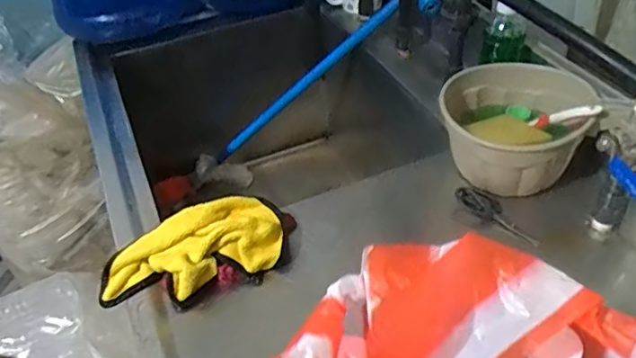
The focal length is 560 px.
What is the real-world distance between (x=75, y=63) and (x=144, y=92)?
5.36 inches

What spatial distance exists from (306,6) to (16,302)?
29.09 inches

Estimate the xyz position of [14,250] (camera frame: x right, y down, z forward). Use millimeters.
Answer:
(-672, 158, 1235)

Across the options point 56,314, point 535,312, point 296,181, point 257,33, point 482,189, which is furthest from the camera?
point 296,181

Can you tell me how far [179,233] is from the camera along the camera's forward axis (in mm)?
639

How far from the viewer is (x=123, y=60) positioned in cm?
95.0

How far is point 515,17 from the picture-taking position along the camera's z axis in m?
0.73

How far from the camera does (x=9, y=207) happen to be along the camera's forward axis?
1162 millimetres

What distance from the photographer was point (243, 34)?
42.50 inches

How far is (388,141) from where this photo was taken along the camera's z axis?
4.370ft

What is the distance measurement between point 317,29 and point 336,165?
34.1 centimetres

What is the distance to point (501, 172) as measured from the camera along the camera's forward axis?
2.154 ft

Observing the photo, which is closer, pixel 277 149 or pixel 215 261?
pixel 215 261

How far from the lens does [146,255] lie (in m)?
0.64

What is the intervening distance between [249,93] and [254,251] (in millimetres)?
678

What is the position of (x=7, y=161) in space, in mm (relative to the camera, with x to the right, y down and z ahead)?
(-605, -34, 1085)

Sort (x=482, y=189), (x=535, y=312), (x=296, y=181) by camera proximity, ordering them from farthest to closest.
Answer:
(x=296, y=181), (x=482, y=189), (x=535, y=312)

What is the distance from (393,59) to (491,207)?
406 millimetres

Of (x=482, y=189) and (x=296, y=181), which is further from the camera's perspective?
(x=296, y=181)

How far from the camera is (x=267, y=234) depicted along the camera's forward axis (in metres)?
0.65

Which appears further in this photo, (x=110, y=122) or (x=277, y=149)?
(x=277, y=149)

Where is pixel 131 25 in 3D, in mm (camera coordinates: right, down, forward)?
(-324, -266, 968)

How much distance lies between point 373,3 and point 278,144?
1.273ft
